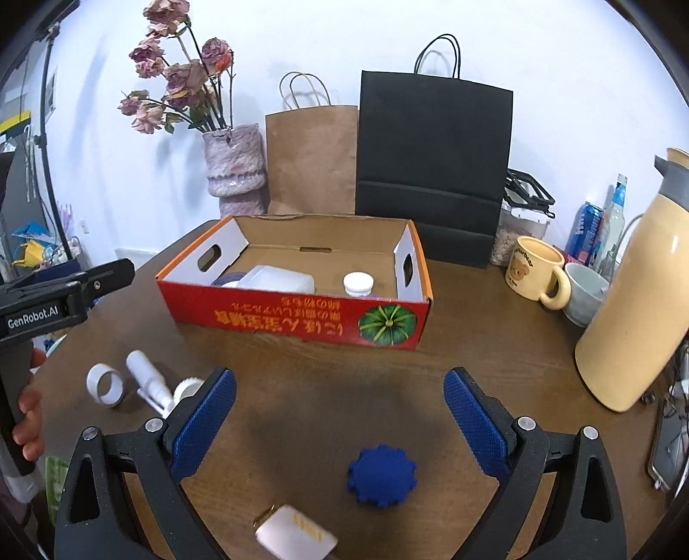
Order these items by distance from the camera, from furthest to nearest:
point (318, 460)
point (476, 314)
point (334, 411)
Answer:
point (476, 314) > point (334, 411) > point (318, 460)

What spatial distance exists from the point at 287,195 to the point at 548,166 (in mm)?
557

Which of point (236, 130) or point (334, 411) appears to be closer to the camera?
point (334, 411)

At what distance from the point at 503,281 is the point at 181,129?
847 mm

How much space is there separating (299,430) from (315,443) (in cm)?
1.9

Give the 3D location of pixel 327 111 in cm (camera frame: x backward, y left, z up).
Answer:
(-39.9, 2.3, 33.0)

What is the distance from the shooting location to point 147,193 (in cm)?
68.0

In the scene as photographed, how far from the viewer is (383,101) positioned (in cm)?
33.0

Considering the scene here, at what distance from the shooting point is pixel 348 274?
36.9 cm

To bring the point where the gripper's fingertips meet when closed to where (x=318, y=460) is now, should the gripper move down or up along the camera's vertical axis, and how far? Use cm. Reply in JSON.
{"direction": "down", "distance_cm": 9.8}

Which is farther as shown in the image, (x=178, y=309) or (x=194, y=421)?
(x=178, y=309)

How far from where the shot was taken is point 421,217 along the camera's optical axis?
41.7 centimetres

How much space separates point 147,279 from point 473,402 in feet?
1.734

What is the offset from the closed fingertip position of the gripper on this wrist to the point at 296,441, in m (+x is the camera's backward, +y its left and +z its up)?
(-0.066, 0.038, -0.088)

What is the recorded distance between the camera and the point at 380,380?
0.816 feet

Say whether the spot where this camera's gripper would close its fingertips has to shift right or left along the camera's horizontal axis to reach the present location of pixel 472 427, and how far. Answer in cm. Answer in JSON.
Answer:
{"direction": "right", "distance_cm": 4.6}

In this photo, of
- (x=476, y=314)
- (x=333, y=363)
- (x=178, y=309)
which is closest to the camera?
(x=333, y=363)

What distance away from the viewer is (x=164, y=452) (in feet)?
0.178

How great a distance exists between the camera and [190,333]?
295 mm

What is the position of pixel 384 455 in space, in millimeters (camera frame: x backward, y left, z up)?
(-169, -33, -121)

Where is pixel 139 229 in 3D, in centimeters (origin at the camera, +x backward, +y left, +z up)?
(-78.8, 77.9, 24.5)

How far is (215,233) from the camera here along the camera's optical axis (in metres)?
0.395

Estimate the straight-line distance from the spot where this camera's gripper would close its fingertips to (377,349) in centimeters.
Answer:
15.8

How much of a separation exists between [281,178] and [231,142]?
133 millimetres

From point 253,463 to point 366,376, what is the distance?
13.5 cm

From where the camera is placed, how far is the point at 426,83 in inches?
11.61

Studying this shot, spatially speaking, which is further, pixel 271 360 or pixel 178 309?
pixel 178 309
